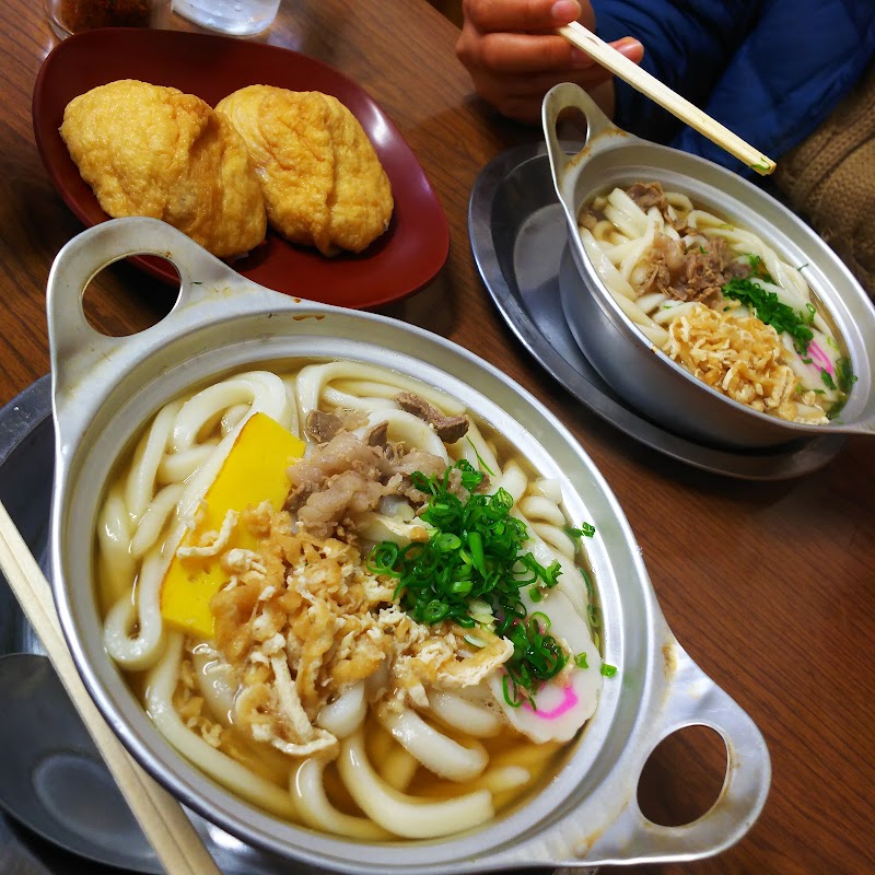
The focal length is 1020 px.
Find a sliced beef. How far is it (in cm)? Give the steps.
Position in the image: (434, 417)
Edge pixels: (396, 395), (464, 435)
Size in the image = sqrt((464 - 396)**2 + (435 - 395)**2) = 79 px
True size ~ 2.8 cm
Distance from the camera = focal length * true size / size in the image = 1020 * 2.8 / 79 = 36.2 cm
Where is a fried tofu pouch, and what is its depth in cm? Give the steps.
Position in the image: (167, 162)
Edge pixels: (71, 101), (266, 228)
Size in the image = sqrt((266 - 71)**2 + (228 - 101)**2) = 233 px
True size ~ 8.6 cm
Distance from the camera = focal length * true size / size in the image = 1020 * 8.6 / 233 = 37.6 cm
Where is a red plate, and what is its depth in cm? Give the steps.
Position in the image: (213, 83)
Edge pixels: (56, 47), (443, 260)
Size in the image = sqrt((443 - 56)**2 + (260 - 47)**2) = 442 px
True size ~ 18.5 cm
Distance from the camera = focal length * true size / size in the image = 1020 * 18.5 / 442 = 42.7 cm
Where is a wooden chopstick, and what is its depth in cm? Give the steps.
Position in the image: (666, 96)
Edge pixels: (563, 26), (771, 171)
Size in the image = sqrt((771 - 563)**2 + (171 - 26)**2) = 254 px
True size ~ 11.2 cm
Distance from the camera = focal length * true size / size in the image = 1020 * 11.2 / 254 = 45.0 cm
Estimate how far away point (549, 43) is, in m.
0.48
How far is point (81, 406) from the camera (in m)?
0.30
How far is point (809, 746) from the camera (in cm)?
38.2
